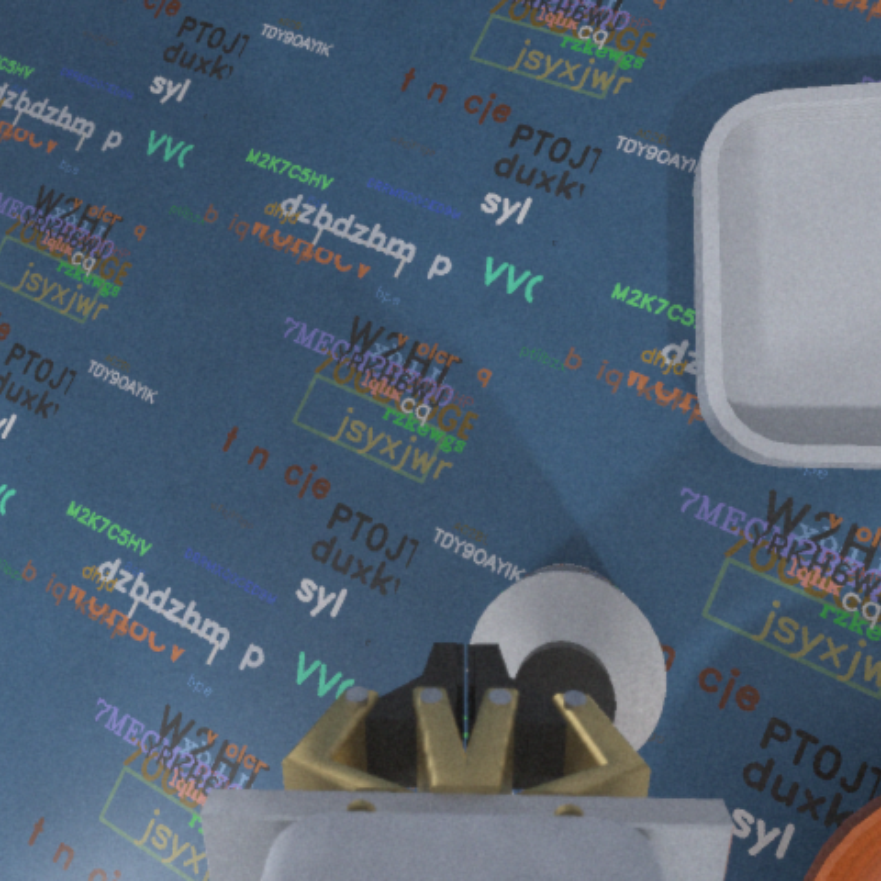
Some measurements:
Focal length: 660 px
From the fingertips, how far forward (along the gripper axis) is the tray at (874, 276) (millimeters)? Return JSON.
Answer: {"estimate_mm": 207}
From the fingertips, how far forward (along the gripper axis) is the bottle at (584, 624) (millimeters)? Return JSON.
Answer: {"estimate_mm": 53}
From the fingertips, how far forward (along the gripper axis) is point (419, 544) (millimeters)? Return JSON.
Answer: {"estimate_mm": 179}
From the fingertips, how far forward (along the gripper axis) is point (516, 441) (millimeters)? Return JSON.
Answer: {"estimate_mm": 197}
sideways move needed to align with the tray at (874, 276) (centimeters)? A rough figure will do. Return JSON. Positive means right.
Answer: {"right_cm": 20}
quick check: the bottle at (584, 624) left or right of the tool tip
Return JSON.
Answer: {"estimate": "right"}
